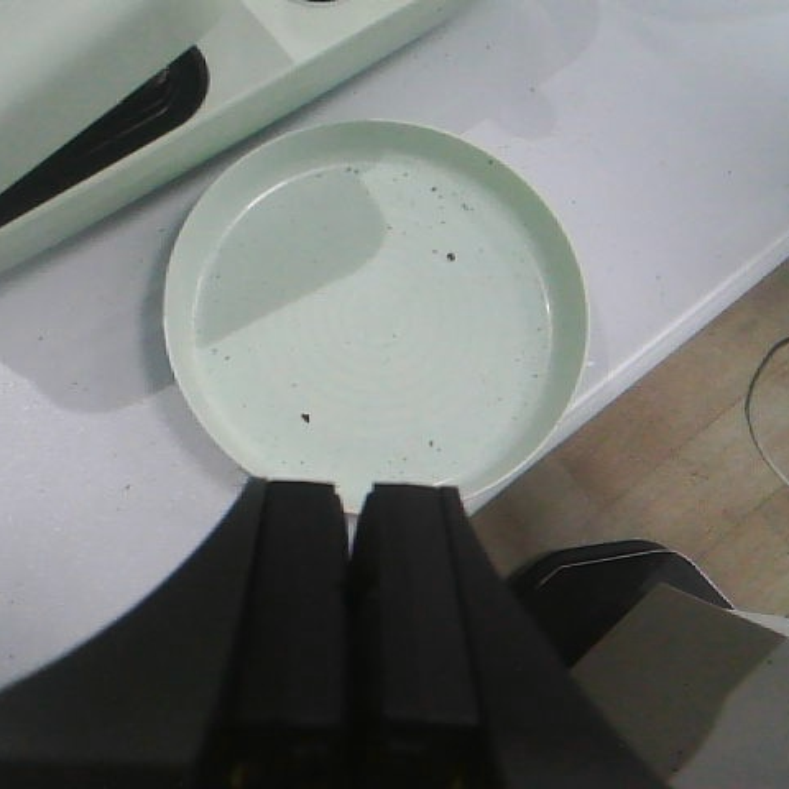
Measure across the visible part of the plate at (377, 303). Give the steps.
Actual size: about 18.4 cm
Edge pixels: (165, 334), (584, 295)
Size in pixels = sqrt((584 - 165)^2 + (334 - 295)^2) = 421 px
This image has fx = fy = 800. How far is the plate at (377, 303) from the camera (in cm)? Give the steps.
Distance from the camera = focal length * actual size / size in pixels = 800 * 18.4 / 421 = 35.0 cm
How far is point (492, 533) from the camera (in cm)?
113.1
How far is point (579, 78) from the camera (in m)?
0.420
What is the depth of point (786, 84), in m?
0.427
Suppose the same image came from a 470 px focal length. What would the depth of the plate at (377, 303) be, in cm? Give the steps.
Distance from the camera = focal length * actual size / size in pixels = 470 * 18.4 / 421 = 20.5 cm
